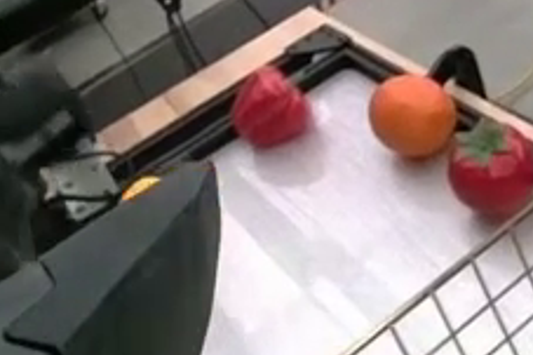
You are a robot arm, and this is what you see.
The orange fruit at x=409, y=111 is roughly 7.6 cm across.
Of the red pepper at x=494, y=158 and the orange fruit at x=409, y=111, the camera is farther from the orange fruit.
